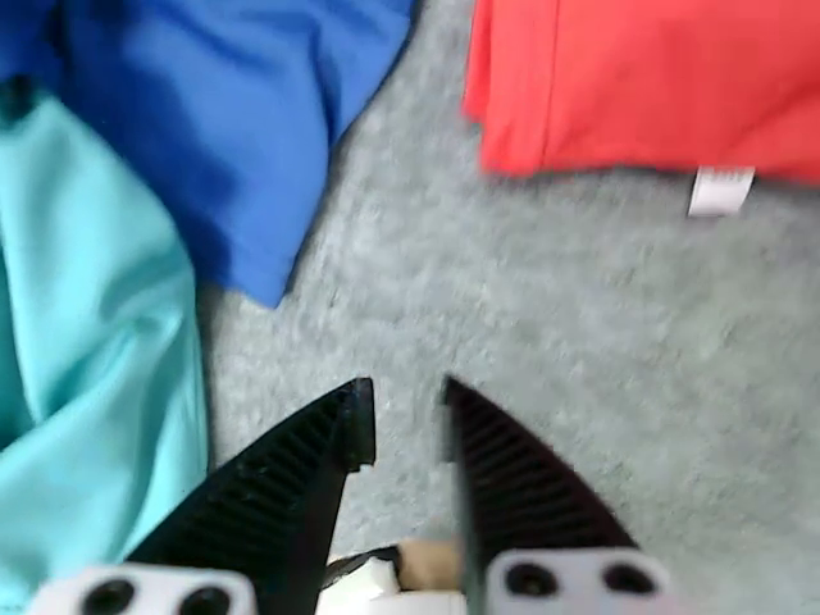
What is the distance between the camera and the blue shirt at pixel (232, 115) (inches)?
6.5 in

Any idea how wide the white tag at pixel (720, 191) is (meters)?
0.017 m

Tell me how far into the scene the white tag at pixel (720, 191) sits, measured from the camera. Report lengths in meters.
0.180 m

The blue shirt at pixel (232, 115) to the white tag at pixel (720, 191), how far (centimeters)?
14.8 cm

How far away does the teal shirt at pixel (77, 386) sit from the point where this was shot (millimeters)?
163 mm

